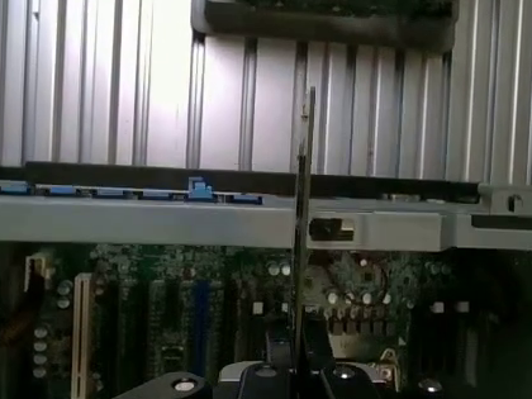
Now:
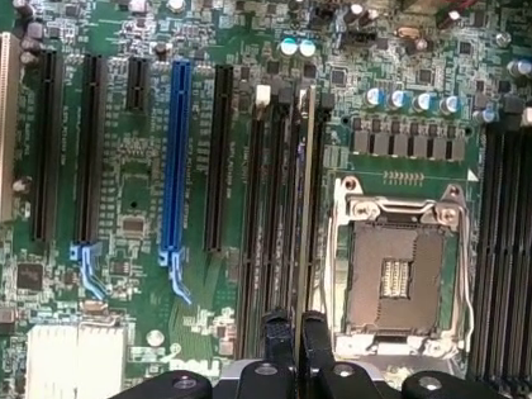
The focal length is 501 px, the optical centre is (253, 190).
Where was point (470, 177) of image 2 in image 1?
[400, 343]
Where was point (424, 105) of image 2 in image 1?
[367, 301]
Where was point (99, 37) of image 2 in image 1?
[144, 267]
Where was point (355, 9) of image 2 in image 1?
hidden
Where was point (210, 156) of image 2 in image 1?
[222, 341]
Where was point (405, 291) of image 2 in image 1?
out of view
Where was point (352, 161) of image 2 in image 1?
hidden
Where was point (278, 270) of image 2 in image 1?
out of view
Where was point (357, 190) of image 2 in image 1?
hidden
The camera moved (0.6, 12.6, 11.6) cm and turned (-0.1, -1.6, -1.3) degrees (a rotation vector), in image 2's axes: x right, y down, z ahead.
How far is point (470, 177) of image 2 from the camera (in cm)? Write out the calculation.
Match in image 1: (400, 343)
Lens distortion: small
Corrected for the turn = (400, 343) rotated by (0.1, 1.6, 1.3) degrees = (412, 347)
Parallax in y = 347 - 177 = 170 px
Pixels from centre = 347 - 190 = 157 px
Depth = (focal length · move down - pixels from centre · move ahead) / parallax = (501 · 12.6 - 157 · 11.6) / 170 = (6312.6 - 1821.2) / 170 = 4491.4 / 170 = 26.4 cm
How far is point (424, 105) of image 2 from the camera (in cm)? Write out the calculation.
Match in image 1: (367, 301)
Lens distortion: small
Corrected for the turn = (367, 301) rotated by (0.1, 1.6, 1.3) degrees = (379, 304)
Parallax in y = 304 - 105 = 199 px
Pixels from centre = 304 - 190 = 114 px
Depth = (focal length · move down - pixels from centre · move ahead) / parallax = (501 · 12.6 - 114 · 11.6) / 199 = (6312.6 - 1322.4) / 199 = 4990.2 / 199 = 25.1 cm
